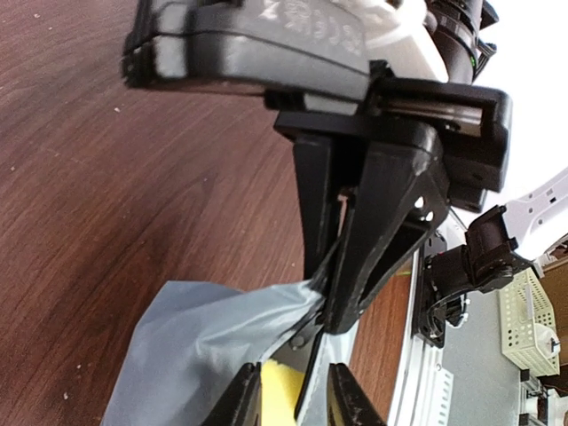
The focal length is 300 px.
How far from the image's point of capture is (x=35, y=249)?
14.8cm

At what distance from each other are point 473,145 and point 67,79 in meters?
0.312

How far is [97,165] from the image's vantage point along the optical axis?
0.644ft

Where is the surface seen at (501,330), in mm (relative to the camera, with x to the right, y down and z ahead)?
(449, 232, 502)

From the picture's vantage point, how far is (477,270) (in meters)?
0.304

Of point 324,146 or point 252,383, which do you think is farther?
point 324,146

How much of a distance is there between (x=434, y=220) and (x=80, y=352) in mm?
213

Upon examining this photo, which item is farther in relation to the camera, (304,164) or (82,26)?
(82,26)

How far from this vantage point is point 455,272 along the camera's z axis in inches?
13.61

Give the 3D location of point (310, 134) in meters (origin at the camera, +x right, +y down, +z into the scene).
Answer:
(0.007, -0.034, 0.114)

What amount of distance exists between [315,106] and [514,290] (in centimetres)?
70.4

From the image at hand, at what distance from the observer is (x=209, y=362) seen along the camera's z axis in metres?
0.096

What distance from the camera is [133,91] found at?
24.1cm

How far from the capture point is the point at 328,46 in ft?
0.168

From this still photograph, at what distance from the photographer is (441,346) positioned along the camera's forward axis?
344 millimetres

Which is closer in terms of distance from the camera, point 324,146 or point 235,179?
point 324,146

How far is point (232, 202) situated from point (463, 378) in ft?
1.360
